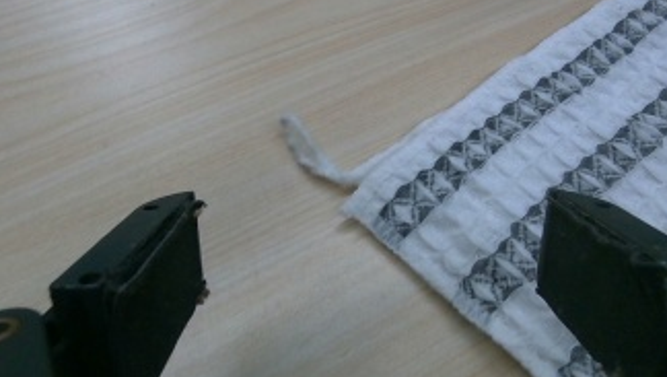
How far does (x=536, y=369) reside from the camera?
0.13 meters

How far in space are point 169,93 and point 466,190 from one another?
120 millimetres

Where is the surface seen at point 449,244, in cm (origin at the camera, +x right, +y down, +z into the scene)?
(3.8, 1.8, 14.8)

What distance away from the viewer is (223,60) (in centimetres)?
18.8

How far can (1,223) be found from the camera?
14.6 centimetres

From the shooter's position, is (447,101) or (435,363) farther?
(447,101)

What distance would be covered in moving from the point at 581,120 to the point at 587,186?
0.108ft

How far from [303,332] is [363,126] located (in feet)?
0.26

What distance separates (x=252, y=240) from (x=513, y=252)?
86 millimetres

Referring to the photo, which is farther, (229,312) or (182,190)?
(182,190)

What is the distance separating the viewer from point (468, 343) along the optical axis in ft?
0.43

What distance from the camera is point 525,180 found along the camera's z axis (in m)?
0.16

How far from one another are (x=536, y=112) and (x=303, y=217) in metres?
0.10

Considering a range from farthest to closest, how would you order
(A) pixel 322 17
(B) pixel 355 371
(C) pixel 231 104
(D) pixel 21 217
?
(A) pixel 322 17
(C) pixel 231 104
(D) pixel 21 217
(B) pixel 355 371

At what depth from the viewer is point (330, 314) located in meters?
0.14

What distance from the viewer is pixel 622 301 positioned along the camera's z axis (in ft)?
0.24

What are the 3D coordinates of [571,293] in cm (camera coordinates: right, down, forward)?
(4.6, 2.0, 8.5)

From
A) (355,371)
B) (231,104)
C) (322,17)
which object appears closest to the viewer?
(355,371)

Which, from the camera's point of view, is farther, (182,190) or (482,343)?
(182,190)

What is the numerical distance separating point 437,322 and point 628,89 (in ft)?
0.45

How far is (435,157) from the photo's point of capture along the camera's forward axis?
16.5 cm

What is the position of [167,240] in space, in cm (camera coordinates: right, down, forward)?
(-3.0, 0.9, 8.0)

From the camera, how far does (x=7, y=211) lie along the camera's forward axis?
0.15 metres
